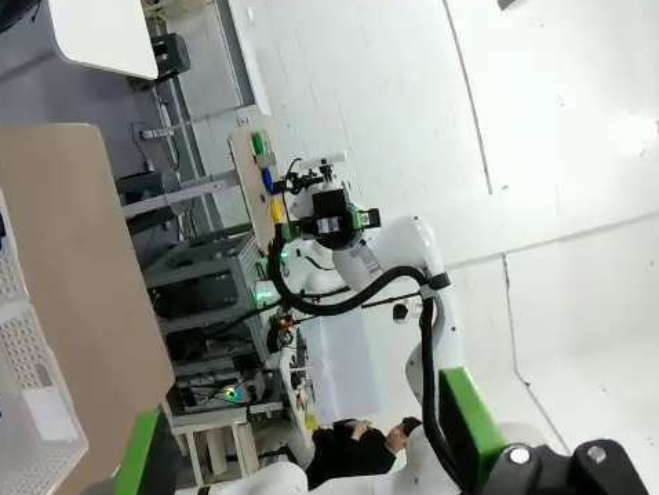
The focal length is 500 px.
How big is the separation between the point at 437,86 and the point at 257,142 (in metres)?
1.897

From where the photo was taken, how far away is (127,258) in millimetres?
980

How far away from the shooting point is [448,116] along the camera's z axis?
157.12 inches

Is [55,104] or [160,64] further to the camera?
[160,64]

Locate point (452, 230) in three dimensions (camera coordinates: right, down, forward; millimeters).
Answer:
(1064, -144, 4227)

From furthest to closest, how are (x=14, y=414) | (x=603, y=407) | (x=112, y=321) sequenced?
(x=603, y=407)
(x=112, y=321)
(x=14, y=414)

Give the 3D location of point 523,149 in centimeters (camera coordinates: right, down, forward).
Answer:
(164.8, -82.7, 398.6)

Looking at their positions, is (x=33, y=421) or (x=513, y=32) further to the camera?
(x=513, y=32)

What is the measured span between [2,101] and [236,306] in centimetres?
152.6

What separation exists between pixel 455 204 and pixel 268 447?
247.1 cm

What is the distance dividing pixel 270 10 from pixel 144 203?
98.22 inches

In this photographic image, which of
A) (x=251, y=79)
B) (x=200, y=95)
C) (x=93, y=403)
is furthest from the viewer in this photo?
(x=200, y=95)

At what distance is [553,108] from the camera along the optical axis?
3867mm

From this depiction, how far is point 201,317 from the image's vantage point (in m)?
2.593

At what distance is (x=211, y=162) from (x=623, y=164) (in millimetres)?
3711

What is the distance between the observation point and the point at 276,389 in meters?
2.792

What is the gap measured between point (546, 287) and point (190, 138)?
3.445m

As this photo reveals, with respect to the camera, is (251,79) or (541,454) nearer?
(541,454)

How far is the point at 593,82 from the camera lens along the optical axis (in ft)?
12.354

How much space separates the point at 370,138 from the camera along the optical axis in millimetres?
4102

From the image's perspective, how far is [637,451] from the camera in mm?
2904

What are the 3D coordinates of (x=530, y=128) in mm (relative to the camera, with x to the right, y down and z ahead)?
(1705, -999, 3936)

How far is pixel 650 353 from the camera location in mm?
3881
